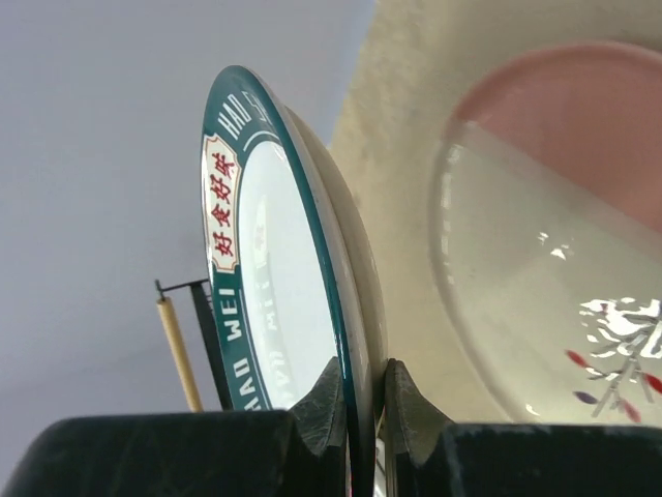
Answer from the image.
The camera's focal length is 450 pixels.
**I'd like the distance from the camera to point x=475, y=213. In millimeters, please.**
258 millimetres

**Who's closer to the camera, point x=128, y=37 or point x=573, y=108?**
point x=573, y=108

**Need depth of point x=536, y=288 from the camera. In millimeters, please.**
226 millimetres

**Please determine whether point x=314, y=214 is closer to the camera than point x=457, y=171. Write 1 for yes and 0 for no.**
1

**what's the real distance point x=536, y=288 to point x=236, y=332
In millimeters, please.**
170 millimetres

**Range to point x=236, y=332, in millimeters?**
267 millimetres

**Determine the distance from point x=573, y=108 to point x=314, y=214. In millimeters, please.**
135 millimetres

